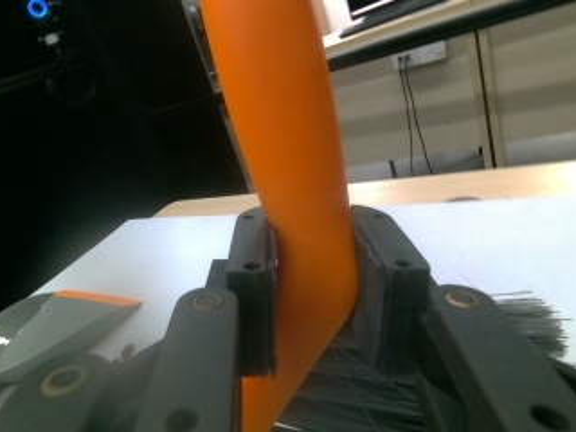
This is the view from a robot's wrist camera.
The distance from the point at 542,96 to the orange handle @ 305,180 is 146.2 cm.
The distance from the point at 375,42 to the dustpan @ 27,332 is 99.8 cm.
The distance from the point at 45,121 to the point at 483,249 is 145.6 cm.
